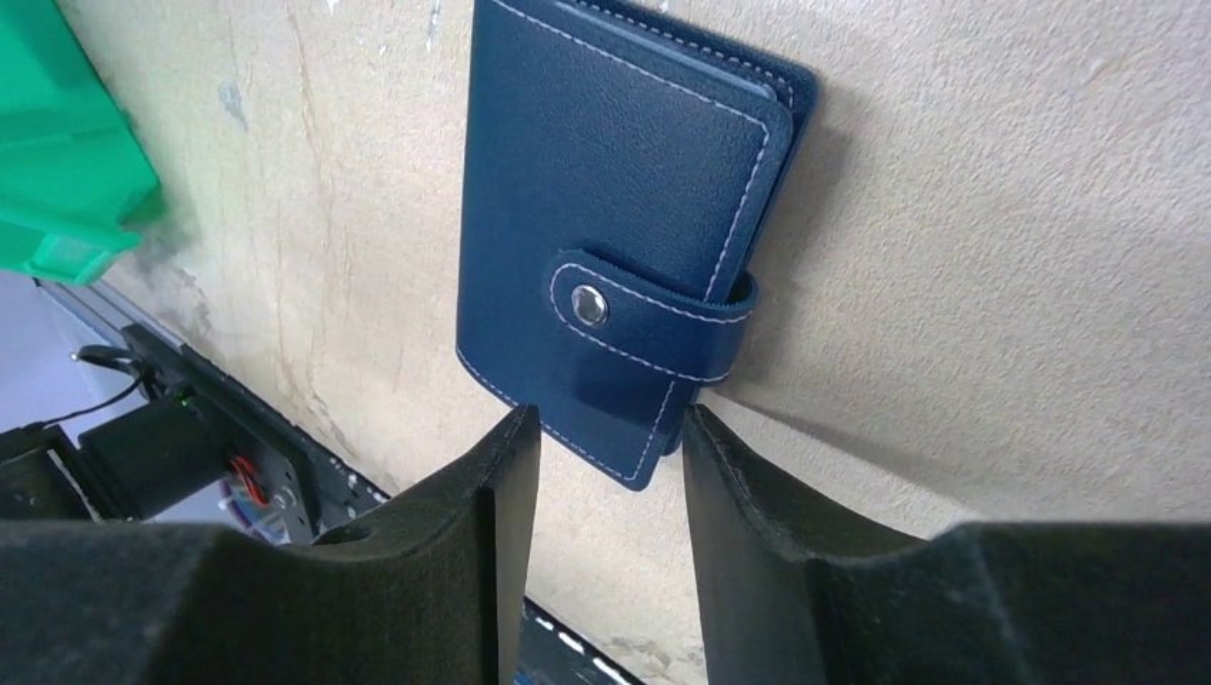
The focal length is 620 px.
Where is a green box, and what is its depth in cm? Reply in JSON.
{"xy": [70, 156], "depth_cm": 27.1}
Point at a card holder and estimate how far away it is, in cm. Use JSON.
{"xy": [614, 214], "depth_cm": 12.4}
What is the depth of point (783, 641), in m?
0.061
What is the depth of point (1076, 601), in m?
0.031
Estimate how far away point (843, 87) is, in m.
0.111
